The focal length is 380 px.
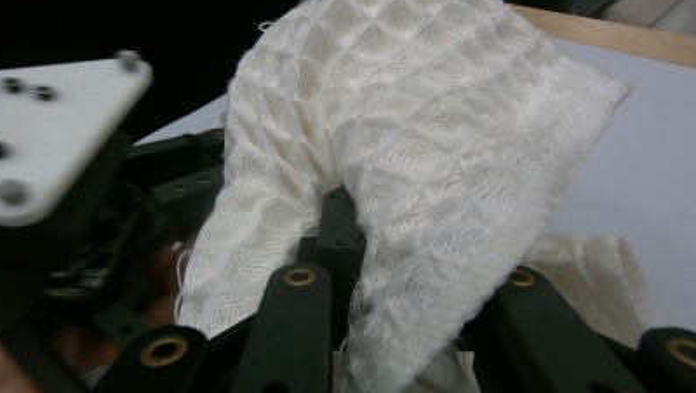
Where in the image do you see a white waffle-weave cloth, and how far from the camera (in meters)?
(423, 136), 0.087 meters

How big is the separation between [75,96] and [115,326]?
76 mm

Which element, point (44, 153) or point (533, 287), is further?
point (44, 153)

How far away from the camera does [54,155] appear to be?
0.094 m

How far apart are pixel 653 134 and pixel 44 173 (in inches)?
14.07

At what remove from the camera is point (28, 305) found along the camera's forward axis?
0.120 metres

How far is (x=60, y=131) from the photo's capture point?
0.323 feet

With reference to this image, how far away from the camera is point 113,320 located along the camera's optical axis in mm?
130

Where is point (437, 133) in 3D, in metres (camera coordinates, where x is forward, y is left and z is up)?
(0.086, -0.021, 0.015)

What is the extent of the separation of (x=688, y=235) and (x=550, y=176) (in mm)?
221

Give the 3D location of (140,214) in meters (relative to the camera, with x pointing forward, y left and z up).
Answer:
(0.152, 0.083, -0.007)

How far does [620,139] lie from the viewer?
0.919ft

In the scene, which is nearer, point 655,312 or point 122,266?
point 122,266

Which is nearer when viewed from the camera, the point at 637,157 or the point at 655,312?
the point at 655,312

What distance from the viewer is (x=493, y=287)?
2.61 inches

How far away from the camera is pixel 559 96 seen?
88mm

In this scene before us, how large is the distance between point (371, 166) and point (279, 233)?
0.102 feet

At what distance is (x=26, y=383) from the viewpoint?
0.389 ft
